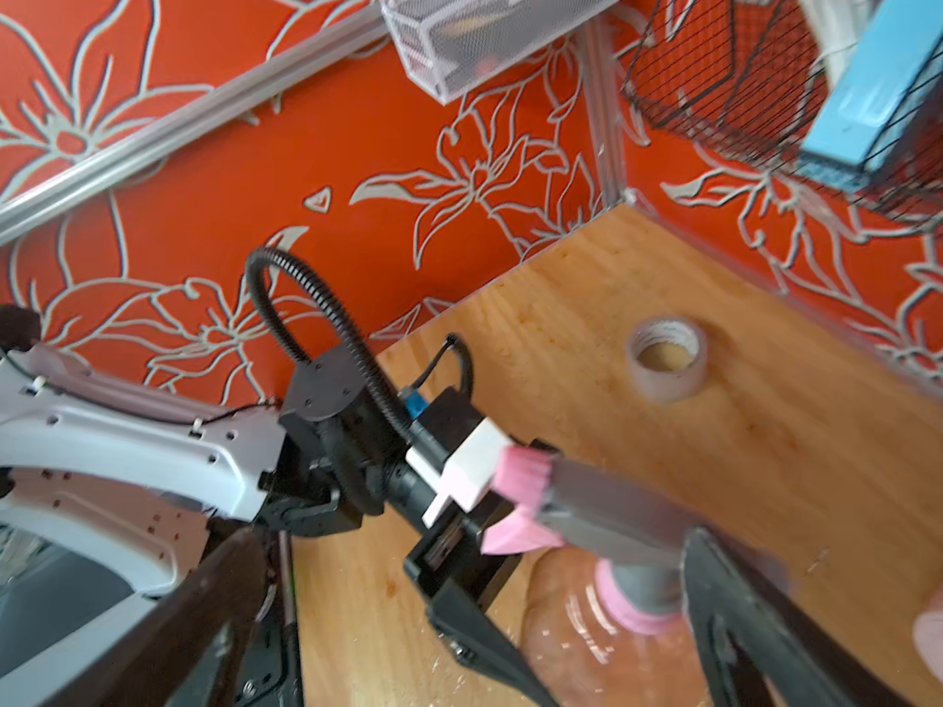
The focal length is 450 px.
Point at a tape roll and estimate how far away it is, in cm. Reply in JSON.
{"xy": [677, 384], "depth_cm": 53.2}
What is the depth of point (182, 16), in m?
0.513
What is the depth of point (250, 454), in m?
0.325
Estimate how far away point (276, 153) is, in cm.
62.3
